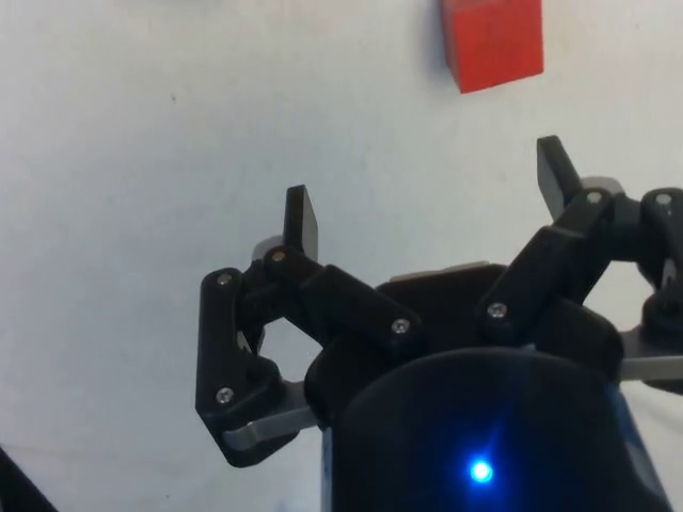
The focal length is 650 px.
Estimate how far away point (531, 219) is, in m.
0.503
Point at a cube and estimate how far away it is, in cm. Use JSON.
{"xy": [493, 42], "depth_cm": 36.3}
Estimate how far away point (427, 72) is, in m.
0.424
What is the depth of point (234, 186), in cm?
46.9
